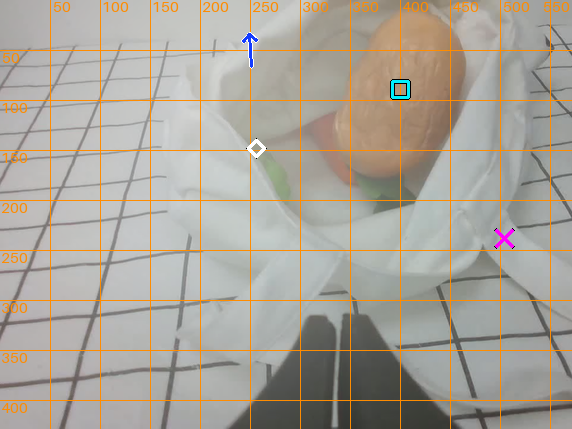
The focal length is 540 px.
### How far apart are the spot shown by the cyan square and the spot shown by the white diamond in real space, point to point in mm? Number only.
97

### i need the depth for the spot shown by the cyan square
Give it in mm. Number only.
279

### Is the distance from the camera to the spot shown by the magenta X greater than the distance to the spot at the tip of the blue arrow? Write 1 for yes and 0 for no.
0

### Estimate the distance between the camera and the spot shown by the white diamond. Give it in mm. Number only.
332

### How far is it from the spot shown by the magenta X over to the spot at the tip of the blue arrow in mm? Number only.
345

